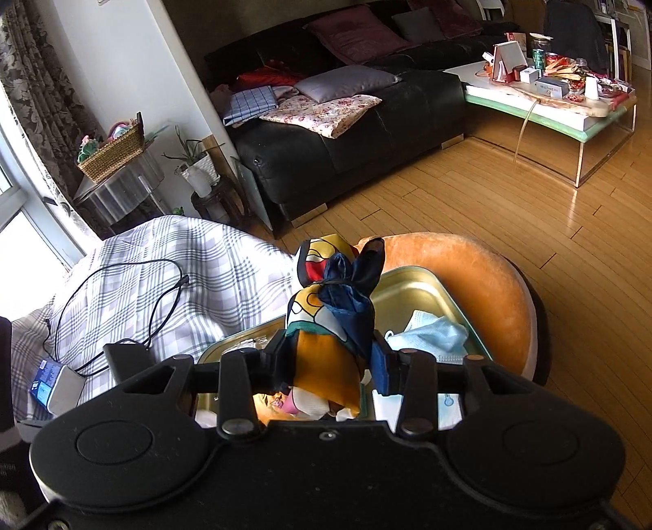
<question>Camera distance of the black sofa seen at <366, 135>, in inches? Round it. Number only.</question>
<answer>40</answer>
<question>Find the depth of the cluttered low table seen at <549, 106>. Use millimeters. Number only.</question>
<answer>752</answer>
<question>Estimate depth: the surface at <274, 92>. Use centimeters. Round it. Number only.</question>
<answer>121</answer>
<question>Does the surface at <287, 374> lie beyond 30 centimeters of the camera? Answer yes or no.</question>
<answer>No</answer>
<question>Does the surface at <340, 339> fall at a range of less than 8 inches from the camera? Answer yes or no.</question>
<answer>Yes</answer>
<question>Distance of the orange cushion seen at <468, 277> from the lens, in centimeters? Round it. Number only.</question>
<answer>31</answer>
